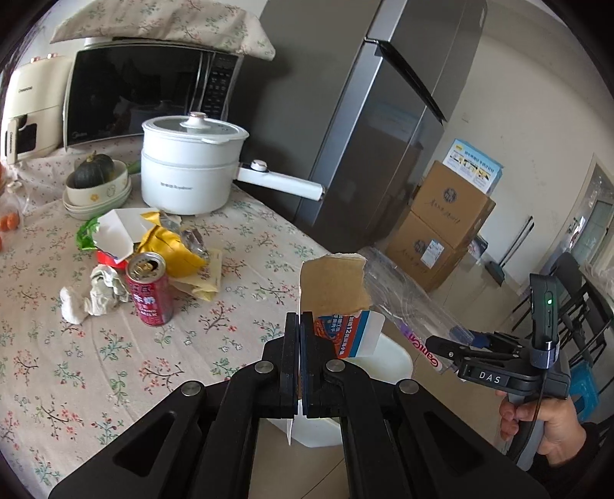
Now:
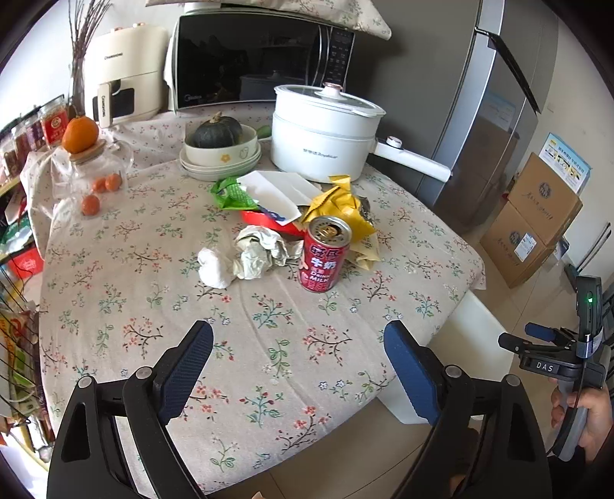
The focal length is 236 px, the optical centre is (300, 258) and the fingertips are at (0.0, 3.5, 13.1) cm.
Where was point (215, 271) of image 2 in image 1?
[69, 309]
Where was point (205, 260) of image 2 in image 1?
[63, 298]
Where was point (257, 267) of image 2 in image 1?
[102, 304]
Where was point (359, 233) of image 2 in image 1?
[186, 266]
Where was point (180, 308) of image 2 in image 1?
[49, 342]
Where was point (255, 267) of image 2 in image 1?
[101, 304]
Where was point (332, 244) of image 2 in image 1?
[144, 280]
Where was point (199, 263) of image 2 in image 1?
[61, 301]
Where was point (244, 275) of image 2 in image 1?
[93, 311]
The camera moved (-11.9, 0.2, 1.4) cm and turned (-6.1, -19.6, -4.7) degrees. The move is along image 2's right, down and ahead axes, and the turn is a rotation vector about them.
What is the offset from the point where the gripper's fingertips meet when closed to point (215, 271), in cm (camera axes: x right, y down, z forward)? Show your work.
Match in image 1: (69, 309)
Lens distortion: too large to triangulate
Depth by eye ≈ 26.2 cm
Right of the camera ≈ -9.8 cm
Down from the camera ≈ 1.5 cm
Offset = (right, down, depth) − fingertips = (-9.8, 1.5, 26.2) − (0.0, 3.5, 13.1) = (-9.8, -2.0, 13.1) cm
Is that point where the fingertips would close? no
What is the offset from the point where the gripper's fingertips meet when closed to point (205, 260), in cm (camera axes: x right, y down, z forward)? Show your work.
Match in image 1: (63, 298)
Lens distortion: too large to triangulate
Depth by eye ≈ 27.0 cm
Right of the camera ≈ -11.5 cm
Down from the camera ≈ 0.1 cm
Offset = (right, down, depth) − fingertips = (-11.5, 0.1, 27.0) − (0.0, 3.5, 13.1) = (-11.5, -3.4, 13.9) cm
Is that point where the fingertips would close? no
